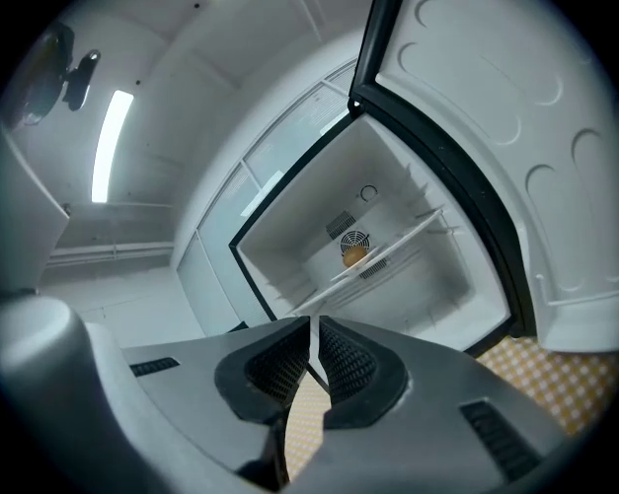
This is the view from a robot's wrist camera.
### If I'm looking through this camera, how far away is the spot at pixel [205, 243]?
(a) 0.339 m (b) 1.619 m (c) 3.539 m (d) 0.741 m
b

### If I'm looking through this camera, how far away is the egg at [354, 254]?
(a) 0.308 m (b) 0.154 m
a

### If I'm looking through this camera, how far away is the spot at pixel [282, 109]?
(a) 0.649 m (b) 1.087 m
b

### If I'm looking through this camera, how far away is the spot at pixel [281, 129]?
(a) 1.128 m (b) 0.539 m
a

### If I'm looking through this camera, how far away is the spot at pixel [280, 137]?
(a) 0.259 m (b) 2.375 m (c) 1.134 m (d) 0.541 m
c

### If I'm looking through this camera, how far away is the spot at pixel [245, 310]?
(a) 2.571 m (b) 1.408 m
b

